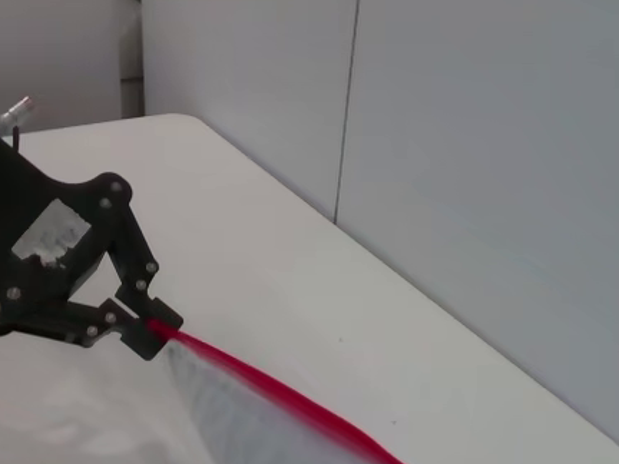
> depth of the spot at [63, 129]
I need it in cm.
83.9
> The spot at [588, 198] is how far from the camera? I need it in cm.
49.1
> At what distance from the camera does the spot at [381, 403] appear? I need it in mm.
526
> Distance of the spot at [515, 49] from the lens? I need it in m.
0.514
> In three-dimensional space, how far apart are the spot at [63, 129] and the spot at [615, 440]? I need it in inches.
22.5
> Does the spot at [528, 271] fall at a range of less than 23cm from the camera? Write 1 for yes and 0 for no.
0
